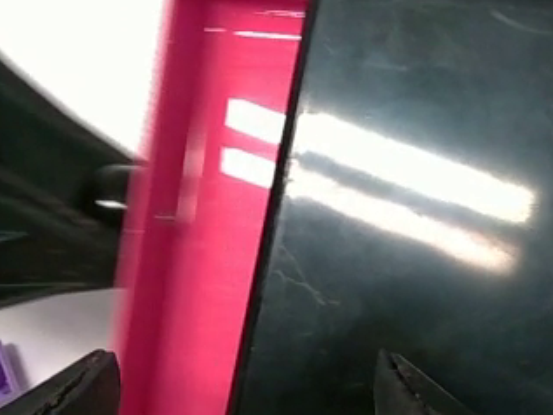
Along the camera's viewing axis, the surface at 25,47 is 41.2 cm out.
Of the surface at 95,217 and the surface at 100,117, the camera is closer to the surface at 95,217.
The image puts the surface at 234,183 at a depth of 22.5 cm.
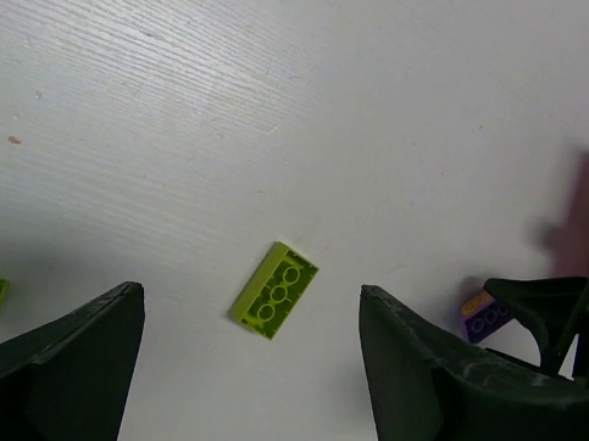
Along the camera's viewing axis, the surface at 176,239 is 32.1 cm out.
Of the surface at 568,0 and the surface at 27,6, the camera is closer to the surface at 27,6.
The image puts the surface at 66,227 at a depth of 29.0 cm.
